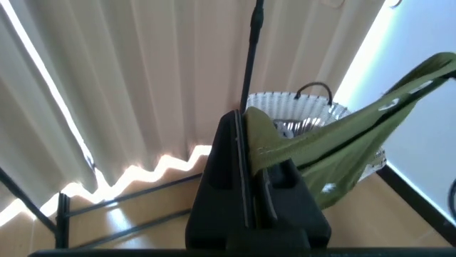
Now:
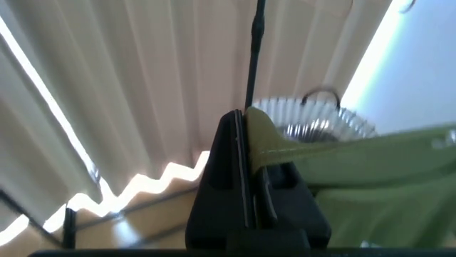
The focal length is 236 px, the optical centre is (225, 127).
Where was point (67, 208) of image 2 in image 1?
[61, 194]
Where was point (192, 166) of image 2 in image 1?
[187, 158]
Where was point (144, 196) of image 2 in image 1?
[139, 185]
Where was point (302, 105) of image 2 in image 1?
[296, 99]
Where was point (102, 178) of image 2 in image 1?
[97, 168]
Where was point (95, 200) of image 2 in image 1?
[89, 189]
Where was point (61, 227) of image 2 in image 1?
[55, 212]
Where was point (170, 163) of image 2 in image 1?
[165, 155]
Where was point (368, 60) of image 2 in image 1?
[360, 58]
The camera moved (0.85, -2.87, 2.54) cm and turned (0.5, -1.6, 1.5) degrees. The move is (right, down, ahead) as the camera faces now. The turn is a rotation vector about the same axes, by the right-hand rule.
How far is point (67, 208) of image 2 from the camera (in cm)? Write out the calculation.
Match in image 1: (61, 194)
Lens distortion: small
Corrected for the turn = (61, 194) rotated by (-0.5, 1.6, -1.5) degrees = (72, 199)
Shift in y = 199 - 208 = -9 px, too small to triangulate
Estimated depth ~ 103.3 cm
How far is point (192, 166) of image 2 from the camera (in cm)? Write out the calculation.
Match in image 1: (187, 158)
Lens distortion: small
Corrected for the turn = (187, 158) rotated by (-0.5, 1.6, -1.5) degrees = (195, 161)
Shift in y = 161 - 166 = -5 px, too small to triangulate
Estimated depth ~ 117.5 cm
